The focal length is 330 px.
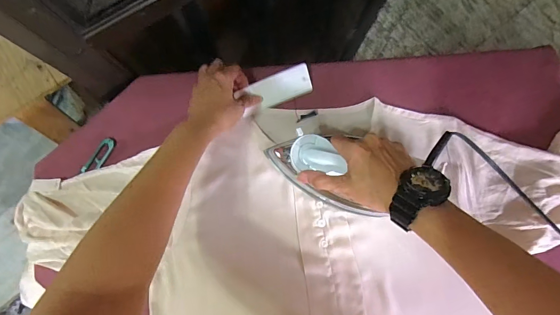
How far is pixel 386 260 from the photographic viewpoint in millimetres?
509

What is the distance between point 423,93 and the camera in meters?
0.54

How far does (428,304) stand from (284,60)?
0.64 metres

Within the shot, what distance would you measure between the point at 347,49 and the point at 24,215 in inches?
36.47

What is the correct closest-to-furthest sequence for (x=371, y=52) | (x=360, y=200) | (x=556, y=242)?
(x=360, y=200) → (x=556, y=242) → (x=371, y=52)

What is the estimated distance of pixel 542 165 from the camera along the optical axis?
49.7cm

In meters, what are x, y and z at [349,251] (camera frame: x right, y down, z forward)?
(0.106, 0.143, 0.504)

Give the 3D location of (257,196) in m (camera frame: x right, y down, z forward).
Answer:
(-0.035, 0.062, 0.523)

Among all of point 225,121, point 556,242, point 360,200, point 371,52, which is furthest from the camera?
point 371,52

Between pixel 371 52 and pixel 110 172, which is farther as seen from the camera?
pixel 371 52

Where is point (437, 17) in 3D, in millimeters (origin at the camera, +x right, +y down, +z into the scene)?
(387, -345, 816)

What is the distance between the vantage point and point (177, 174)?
366 millimetres

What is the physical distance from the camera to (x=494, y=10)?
68.0 cm

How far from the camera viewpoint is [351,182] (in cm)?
38.2

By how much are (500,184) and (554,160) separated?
0.271ft

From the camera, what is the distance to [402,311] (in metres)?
0.50

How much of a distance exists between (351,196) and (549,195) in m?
0.34

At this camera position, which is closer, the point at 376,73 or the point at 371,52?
the point at 376,73

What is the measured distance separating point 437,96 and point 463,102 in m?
0.04

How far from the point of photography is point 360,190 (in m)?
0.38

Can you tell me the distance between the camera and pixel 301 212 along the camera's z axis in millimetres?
513

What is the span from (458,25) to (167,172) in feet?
2.50
